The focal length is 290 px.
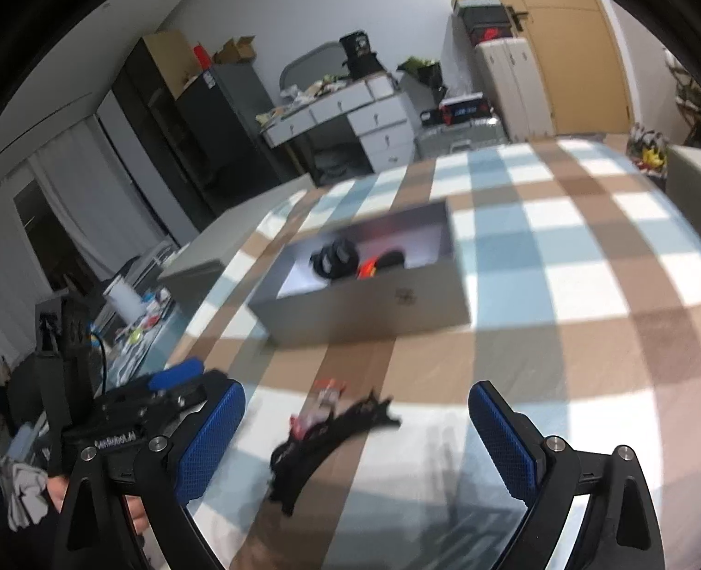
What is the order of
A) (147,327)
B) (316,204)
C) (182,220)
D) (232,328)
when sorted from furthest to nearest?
(182,220)
(147,327)
(316,204)
(232,328)

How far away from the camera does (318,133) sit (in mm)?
2042

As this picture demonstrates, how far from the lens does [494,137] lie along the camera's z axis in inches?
44.33

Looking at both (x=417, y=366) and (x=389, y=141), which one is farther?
(x=389, y=141)

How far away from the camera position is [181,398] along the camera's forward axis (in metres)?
0.141

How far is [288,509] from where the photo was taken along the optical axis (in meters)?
0.142

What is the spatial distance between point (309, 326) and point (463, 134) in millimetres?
1353

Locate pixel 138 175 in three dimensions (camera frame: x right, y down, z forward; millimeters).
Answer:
(-2323, -1238, 2309)

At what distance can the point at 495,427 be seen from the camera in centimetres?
8.0

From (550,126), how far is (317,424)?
1.751 meters

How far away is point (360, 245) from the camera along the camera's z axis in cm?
28.9

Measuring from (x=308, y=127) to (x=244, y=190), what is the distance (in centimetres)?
81.4

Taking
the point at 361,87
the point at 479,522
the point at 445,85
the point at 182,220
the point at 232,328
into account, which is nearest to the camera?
the point at 479,522

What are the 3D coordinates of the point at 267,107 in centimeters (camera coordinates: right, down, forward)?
(-67.0, -143.4, 190.0)

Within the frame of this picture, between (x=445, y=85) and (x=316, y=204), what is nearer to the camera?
(x=316, y=204)

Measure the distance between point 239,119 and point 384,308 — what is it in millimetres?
2043

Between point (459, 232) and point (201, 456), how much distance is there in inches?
12.06

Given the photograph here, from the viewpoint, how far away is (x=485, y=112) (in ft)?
3.550

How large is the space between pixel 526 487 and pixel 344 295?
0.169 m

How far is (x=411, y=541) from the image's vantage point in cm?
10.3

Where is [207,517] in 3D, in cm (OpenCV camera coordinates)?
(-11.8, 18.5, 15.1)

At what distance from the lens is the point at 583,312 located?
15.5 cm

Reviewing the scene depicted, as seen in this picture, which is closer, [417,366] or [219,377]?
[219,377]
